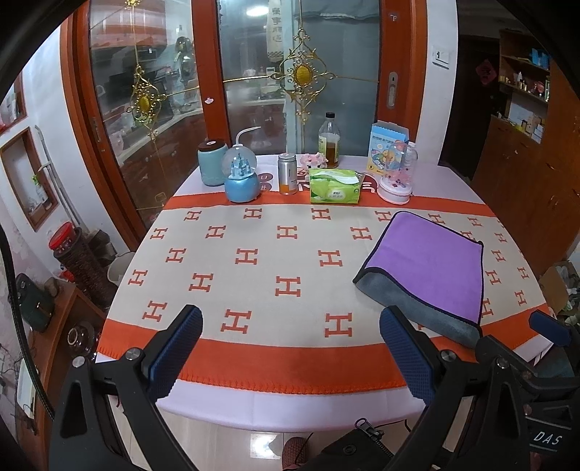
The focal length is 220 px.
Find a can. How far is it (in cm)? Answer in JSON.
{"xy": [286, 161], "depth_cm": 56.8}
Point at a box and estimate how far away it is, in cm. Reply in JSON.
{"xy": [383, 133], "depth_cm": 61.7}
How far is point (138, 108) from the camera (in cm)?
70.6
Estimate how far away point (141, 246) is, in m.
0.503
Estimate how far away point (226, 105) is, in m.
0.735
